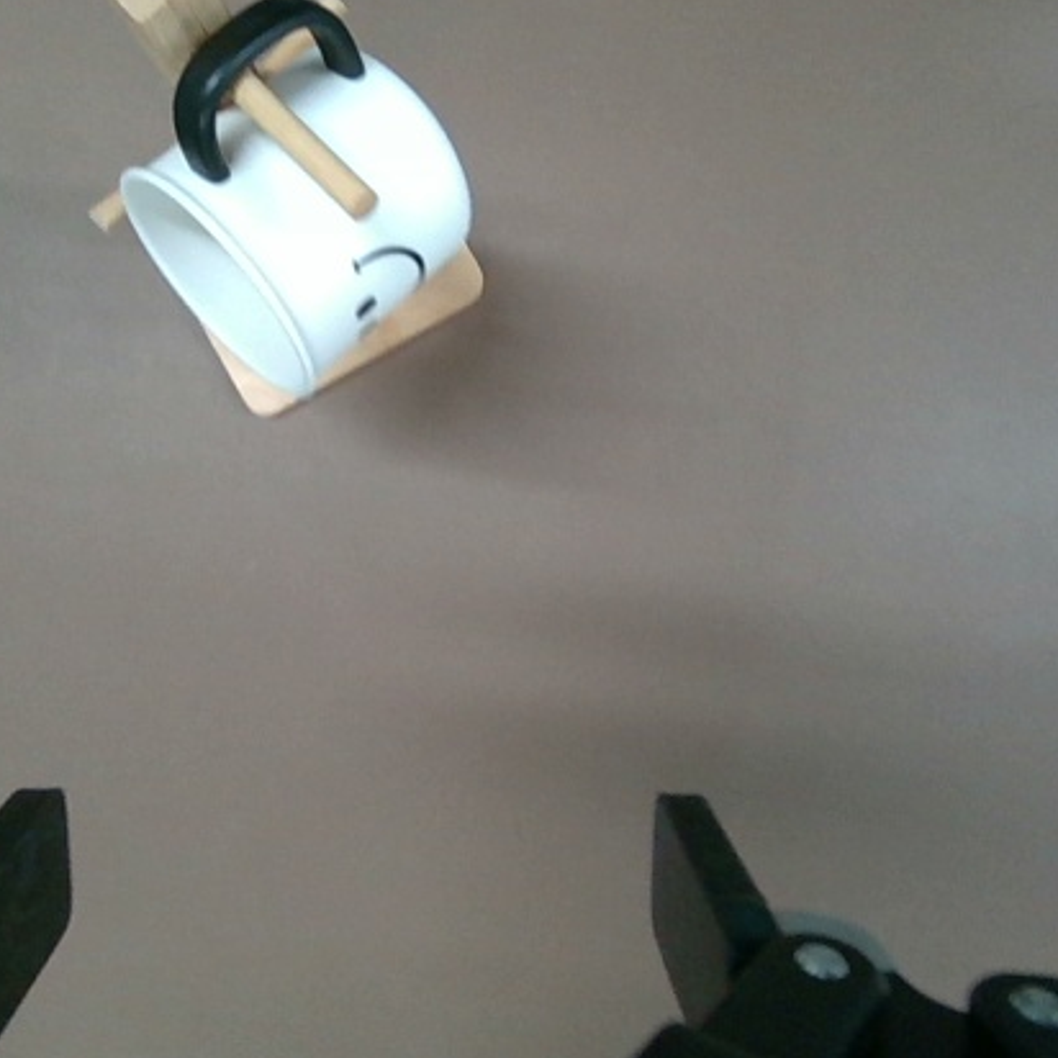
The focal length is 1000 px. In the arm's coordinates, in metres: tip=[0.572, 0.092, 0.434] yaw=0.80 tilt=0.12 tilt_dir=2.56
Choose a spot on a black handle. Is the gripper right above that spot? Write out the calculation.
Black handle: at (229, 50)
Where the gripper would land: (426, 596)
Gap right in the picture ≈ -0.043 m
Gap up in the picture ≈ 0.184 m
Picture right, in the arm's axes = (cos(yaw), sin(yaw)) = (cos(0.80), sin(0.80)) = (0.697, 0.717)
Picture up, in the arm's axes = (-sin(yaw), cos(yaw)) = (-0.717, 0.697)
Move = gap right × picture right + gap up × picture up = -0.043 × (0.697, 0.717) + 0.184 × (-0.717, 0.697) = (-0.162, 0.097) m
Goal = tip + move = (0.572, 0.092) + (-0.162, 0.097) = (0.410, 0.189) m
Distance to move = √((-0.162)² + 0.097²) = 0.189 m
Lined up (within 0.02 m)? 0.189 ≥ 0.02, so no
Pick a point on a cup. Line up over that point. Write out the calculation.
Cup: at (288, 278)
Where the gripper would land: (426, 596)
Gap right in the picture ≈ -0.032 m
Gap up in the picture ≈ 0.126 m
Picture right, in the arm's axes = (cos(yaw), sin(yaw)) = (cos(0.80), sin(0.80)) = (0.697, 0.717)
Picture up, in the arm's axes = (-sin(yaw), cos(yaw)) = (-0.717, 0.697)
Move = gap right × picture right + gap up × picture up = -0.032 × (0.697, 0.717) + 0.126 × (-0.717, 0.697) = (-0.113, 0.065) m
Goal = tip + move = (0.572, 0.092) + (-0.113, 0.065) = (0.459, 0.157) m
Distance to move = √((-0.113)² + 0.065²) = 0.130 m
Already lined up (within 0.02 m)? 0.130 ≥ 0.02, so no
